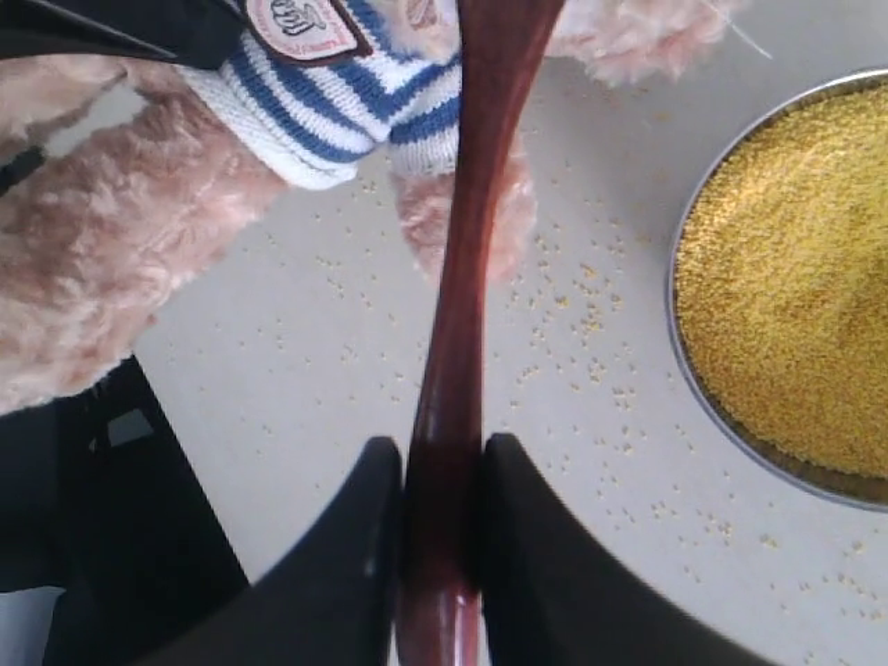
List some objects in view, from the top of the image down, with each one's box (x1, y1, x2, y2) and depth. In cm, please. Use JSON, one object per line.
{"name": "metal bowl", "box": [666, 68, 888, 512], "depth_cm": 22.3}
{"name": "yellow grain", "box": [676, 86, 888, 477], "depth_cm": 24.0}

